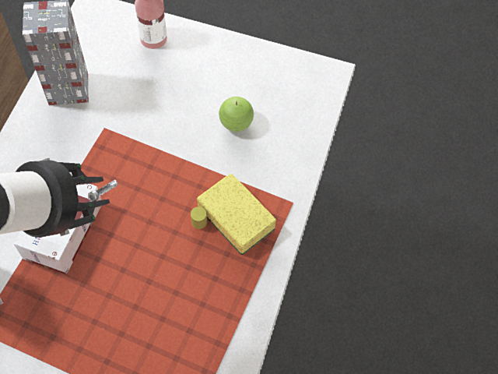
In the real world, the longest dimension of the sponge at (236, 213) is about eleven centimetres.
The breadth of the sponge at (236, 213) is about eight centimetres.
The cylinder has a depth from the camera of one hundred sixteen centimetres.
The straight-line distance between the bolt at (96, 194) and the box at (56, 51) is thirty-seven centimetres.
The camera sees the box at (56, 51) at a depth of one hundred sixteen centimetres.
Between the sponge at (236, 213) and the bolt, the one lying at greater depth is the sponge.
